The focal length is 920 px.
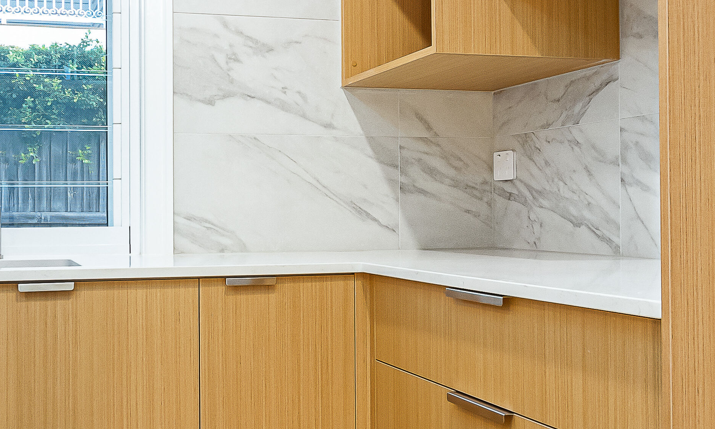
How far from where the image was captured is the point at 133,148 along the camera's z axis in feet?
8.31

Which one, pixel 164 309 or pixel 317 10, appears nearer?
pixel 164 309

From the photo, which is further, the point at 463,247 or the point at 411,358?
the point at 463,247

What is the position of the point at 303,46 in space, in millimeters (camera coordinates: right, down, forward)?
(-154, -477, 2617)

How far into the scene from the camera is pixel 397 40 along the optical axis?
264 centimetres

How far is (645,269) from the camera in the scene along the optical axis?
1755 mm

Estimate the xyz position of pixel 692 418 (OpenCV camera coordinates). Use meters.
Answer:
(0.40, 0.25, 1.11)

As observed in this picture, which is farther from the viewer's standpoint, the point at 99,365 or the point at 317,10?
the point at 317,10

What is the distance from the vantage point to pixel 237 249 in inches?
100

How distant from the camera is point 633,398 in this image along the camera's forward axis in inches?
47.4

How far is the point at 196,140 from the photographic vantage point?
2.52 meters

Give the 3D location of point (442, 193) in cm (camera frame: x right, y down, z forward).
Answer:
(25, -6, 272)

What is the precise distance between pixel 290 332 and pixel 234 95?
0.81 meters

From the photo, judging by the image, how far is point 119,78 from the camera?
8.34ft

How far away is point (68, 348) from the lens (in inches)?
75.1

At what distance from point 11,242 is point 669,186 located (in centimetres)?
186

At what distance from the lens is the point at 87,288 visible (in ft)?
6.29

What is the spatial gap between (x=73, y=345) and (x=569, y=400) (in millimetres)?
1072

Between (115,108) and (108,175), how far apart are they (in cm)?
19

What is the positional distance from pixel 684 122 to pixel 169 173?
1648mm

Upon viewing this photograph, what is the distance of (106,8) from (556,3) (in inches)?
48.5
